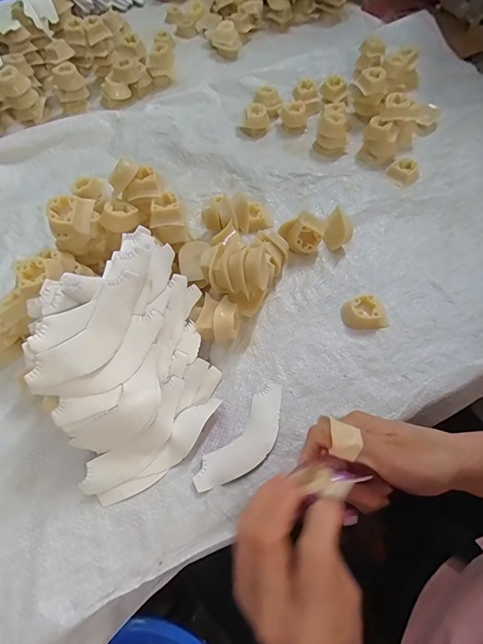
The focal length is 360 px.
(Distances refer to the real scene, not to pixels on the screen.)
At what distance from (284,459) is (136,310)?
0.613ft

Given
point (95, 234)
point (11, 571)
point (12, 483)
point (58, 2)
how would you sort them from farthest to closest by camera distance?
point (58, 2) > point (95, 234) > point (12, 483) > point (11, 571)

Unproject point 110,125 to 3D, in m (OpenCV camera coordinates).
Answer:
(-0.201, -0.302, 0.551)

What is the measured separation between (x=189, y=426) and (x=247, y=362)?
89 millimetres

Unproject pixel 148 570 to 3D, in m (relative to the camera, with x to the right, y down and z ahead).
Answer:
(-0.075, 0.201, 0.289)

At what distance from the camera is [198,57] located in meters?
0.704

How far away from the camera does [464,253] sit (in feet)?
1.415

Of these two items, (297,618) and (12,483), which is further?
(12,483)

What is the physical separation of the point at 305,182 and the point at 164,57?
35.2 centimetres

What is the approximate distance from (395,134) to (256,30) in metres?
0.430

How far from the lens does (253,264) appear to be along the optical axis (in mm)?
347

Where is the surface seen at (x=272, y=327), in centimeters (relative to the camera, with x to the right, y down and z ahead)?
(3.4, 0.6, 39.2)

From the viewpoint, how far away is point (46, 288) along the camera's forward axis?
11.19 inches

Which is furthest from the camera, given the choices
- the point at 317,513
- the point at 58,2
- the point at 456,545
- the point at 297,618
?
the point at 58,2

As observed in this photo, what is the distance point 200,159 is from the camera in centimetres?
52.7

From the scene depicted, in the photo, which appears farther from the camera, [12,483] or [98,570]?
[12,483]

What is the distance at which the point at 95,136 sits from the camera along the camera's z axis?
54.9 centimetres

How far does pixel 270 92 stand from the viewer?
57.3 centimetres

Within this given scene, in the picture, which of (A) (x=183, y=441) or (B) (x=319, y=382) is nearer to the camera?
(A) (x=183, y=441)

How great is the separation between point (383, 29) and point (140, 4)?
54.3cm

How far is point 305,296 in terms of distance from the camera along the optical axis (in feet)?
1.345

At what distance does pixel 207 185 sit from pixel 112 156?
166 millimetres

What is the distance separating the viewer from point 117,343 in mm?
300
